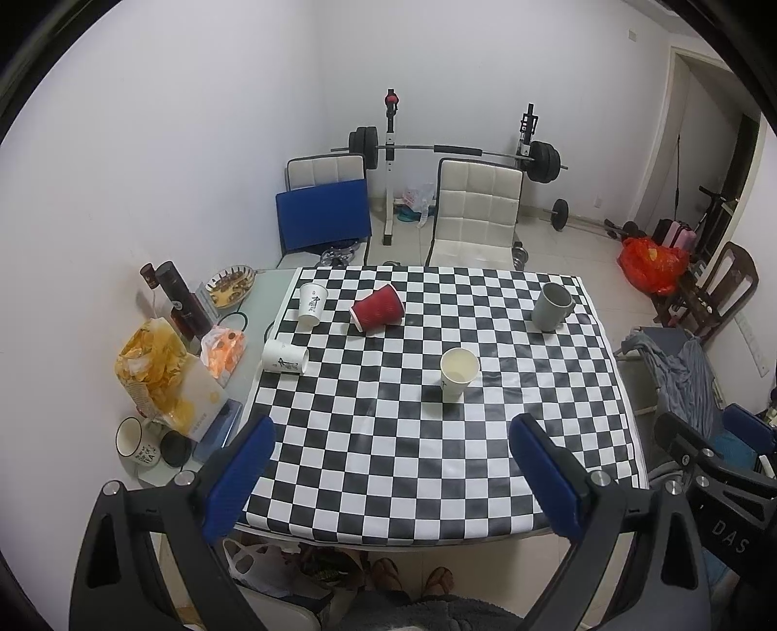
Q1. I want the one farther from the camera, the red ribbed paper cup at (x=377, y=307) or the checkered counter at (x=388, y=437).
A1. The red ribbed paper cup

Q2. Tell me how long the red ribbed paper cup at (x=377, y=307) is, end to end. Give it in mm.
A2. 119 millimetres

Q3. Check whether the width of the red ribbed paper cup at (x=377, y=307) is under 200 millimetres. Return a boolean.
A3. True

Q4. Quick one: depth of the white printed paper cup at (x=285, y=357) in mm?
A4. 605 millimetres

